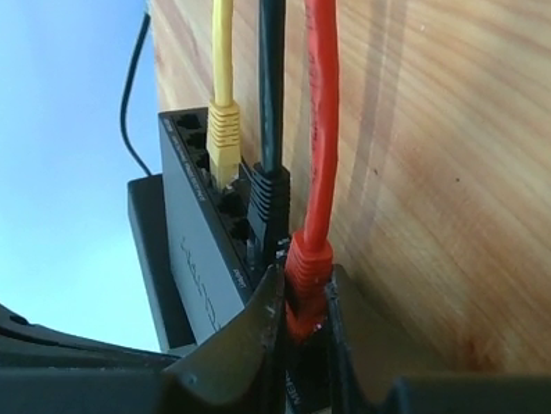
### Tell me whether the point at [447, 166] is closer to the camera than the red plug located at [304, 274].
Yes

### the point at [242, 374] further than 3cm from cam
Yes

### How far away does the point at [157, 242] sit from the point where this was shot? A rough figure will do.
Maybe 32cm.

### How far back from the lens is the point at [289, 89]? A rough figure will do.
The depth is 16cm.

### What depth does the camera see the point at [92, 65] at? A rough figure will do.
About 42cm from the camera.

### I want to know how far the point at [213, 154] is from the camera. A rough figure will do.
The camera is 20cm from the point at [213, 154].

